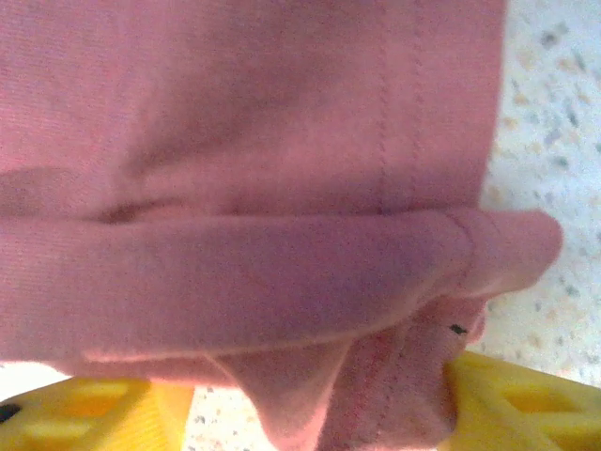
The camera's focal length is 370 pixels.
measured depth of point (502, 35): 0.07 metres
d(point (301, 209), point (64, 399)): 0.06 metres
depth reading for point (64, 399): 0.07 metres
